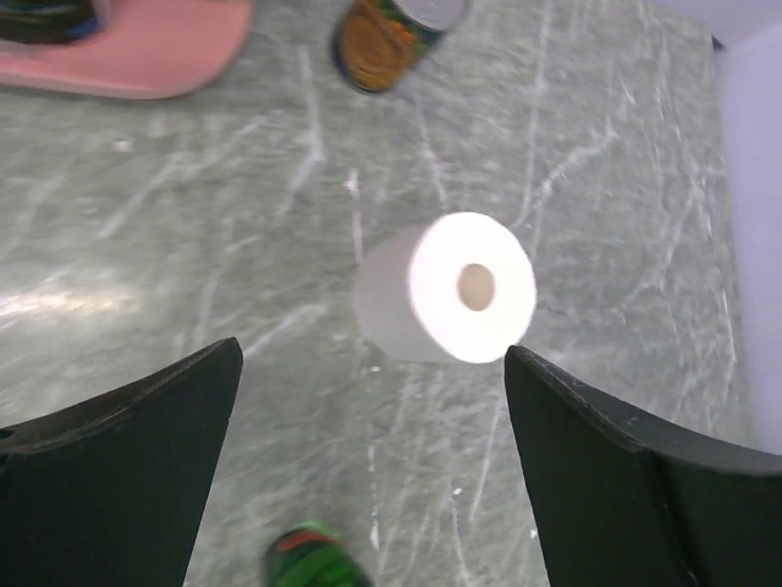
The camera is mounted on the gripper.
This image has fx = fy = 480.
Viewed in portrait after an anticlockwise quarter-turn, does the pink board seen at 161,48 lie toward the top or bottom?

Bottom

The pink board seen at 161,48 would fall on which page of a book spread, right or left, if the image is printed as-is?

Left

